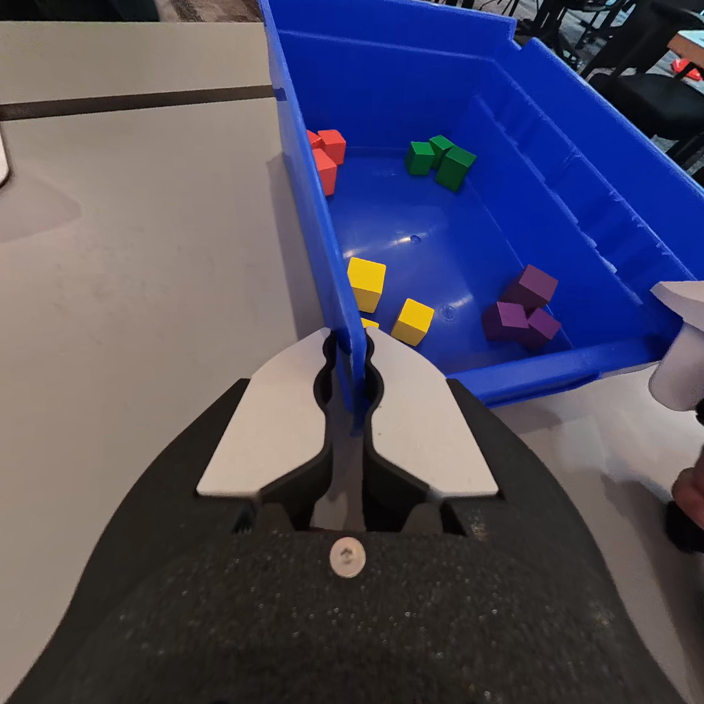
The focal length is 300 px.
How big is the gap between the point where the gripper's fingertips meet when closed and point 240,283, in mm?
108

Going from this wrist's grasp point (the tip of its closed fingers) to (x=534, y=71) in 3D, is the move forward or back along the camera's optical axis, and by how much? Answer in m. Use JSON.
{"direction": "forward", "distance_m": 0.090}

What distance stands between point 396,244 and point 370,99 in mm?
138

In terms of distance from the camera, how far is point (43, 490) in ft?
0.453

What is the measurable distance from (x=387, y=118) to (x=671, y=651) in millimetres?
416

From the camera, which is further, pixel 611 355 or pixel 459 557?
pixel 611 355

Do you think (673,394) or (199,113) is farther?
(199,113)

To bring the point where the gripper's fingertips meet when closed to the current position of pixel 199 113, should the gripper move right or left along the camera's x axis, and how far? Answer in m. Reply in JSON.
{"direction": "left", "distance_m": 0.148}

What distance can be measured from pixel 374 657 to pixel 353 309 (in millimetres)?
89

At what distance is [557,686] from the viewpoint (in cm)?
3.7

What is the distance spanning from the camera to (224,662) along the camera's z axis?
1.53 inches

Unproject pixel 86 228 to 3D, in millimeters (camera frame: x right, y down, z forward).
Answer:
(-186, -87, 207)

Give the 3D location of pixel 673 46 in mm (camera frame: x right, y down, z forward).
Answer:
(967, -921, 890)

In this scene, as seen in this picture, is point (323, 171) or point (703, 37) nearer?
point (323, 171)

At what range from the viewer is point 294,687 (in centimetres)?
3.7

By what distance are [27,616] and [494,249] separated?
35.6cm

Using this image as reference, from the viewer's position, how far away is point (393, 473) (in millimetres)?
67

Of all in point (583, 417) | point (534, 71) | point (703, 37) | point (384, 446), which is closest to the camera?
point (384, 446)

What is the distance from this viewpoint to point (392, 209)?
0.876 feet

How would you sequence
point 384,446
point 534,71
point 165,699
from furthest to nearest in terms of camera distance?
point 534,71, point 384,446, point 165,699

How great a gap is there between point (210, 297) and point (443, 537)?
0.197 metres

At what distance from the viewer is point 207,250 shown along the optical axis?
216 millimetres

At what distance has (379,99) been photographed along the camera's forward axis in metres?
0.267

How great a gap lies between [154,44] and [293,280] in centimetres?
36.0

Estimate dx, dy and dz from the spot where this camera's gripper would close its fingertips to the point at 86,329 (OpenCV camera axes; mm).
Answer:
(-156, -4, 32)

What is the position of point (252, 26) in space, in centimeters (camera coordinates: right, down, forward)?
(-13.2, -43.1, 39.1)

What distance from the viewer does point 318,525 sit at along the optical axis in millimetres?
150
